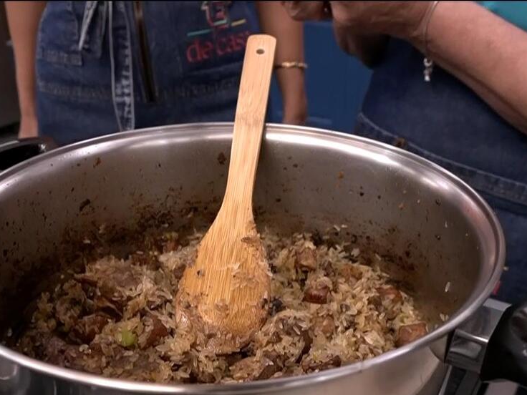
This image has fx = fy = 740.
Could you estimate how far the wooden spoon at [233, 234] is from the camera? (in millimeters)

Looks like 557 mm.

